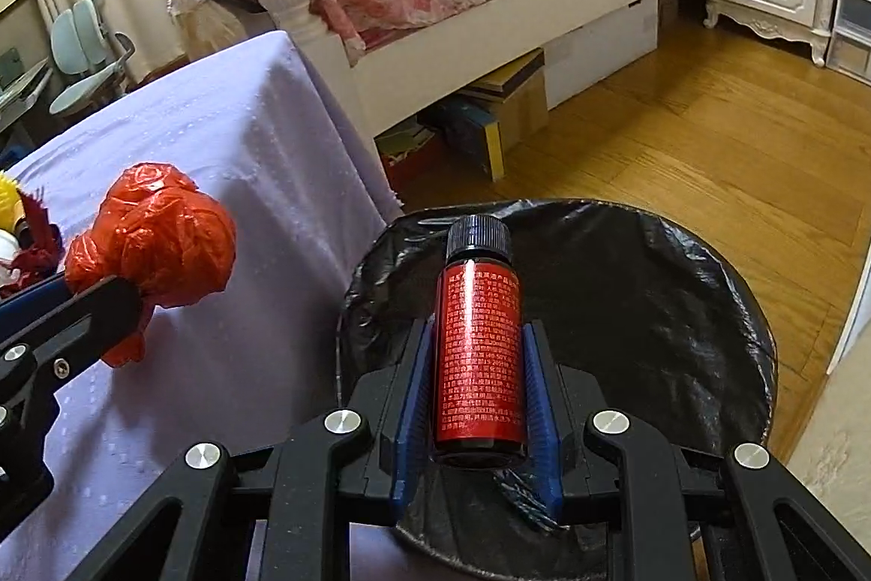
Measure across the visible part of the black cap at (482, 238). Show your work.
True span ≈ 1.8 cm
Edges: (447, 238), (509, 238)
Span in pixels = 509 − 447 = 62 px
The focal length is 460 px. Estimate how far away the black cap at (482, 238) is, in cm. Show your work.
Depth = focal length × true span / span in pixels = 460 × 1.8 / 62 = 13.4 cm
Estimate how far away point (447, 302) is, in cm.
11.9
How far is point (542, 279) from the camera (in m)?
0.353
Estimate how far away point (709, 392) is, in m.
0.252
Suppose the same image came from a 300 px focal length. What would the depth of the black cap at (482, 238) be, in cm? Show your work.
Depth = focal length × true span / span in pixels = 300 × 1.8 / 62 = 8.7 cm
